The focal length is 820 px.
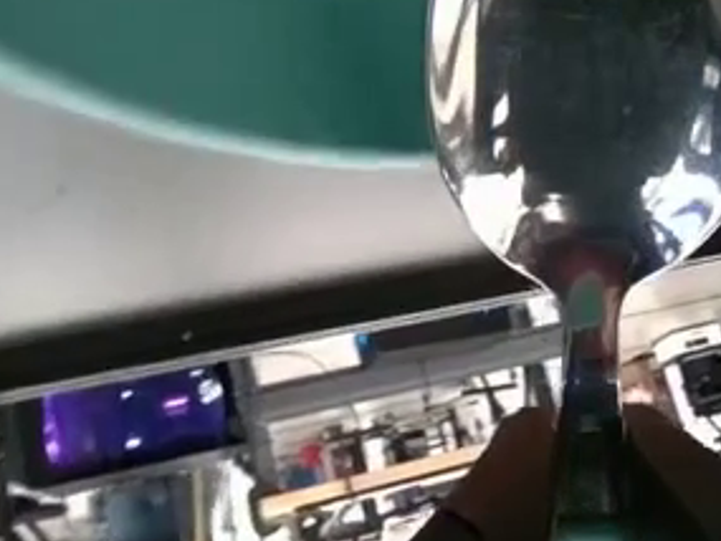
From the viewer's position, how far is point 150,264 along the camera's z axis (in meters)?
0.377

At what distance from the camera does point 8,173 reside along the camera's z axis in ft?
0.929

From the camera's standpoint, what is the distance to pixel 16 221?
31.8 centimetres

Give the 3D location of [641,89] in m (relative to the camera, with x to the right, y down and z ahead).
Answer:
(0.030, -0.020, 0.085)

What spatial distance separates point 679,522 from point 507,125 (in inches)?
1.78

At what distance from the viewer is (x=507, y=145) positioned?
0.295 ft

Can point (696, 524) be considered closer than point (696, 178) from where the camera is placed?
Yes

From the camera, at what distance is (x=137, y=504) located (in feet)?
7.576

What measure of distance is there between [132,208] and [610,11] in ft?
0.850

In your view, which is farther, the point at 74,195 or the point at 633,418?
the point at 74,195

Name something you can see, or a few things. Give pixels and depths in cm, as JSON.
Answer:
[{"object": "spoon", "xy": [603, 44], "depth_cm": 8.5}]

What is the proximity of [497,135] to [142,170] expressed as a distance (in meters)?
0.218

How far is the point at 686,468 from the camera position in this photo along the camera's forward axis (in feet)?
0.256

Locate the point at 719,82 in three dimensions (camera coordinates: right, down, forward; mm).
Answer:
(39, -21, 84)

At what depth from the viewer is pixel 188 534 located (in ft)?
7.515

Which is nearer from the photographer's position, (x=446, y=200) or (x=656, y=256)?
(x=656, y=256)

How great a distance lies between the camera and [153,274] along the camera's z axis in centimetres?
39.2

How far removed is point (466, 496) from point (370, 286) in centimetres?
38.3
